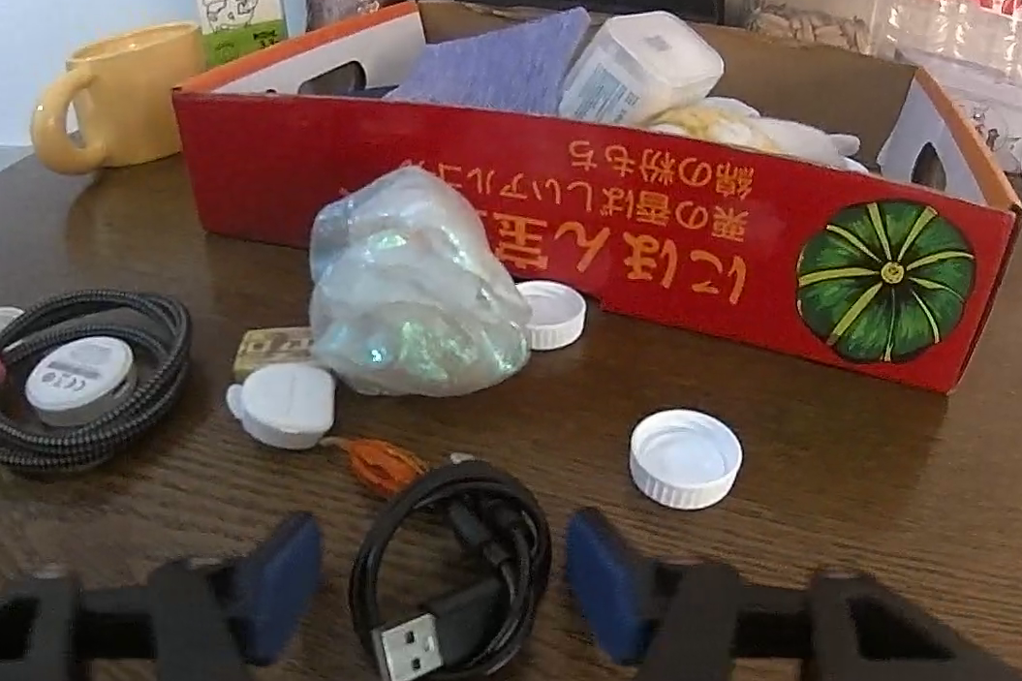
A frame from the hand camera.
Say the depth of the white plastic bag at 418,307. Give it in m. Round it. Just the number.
0.19
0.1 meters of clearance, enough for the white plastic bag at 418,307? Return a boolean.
True
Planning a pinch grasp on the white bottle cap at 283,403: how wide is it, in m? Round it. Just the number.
0.03
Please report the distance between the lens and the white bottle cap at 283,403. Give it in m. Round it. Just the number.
0.20
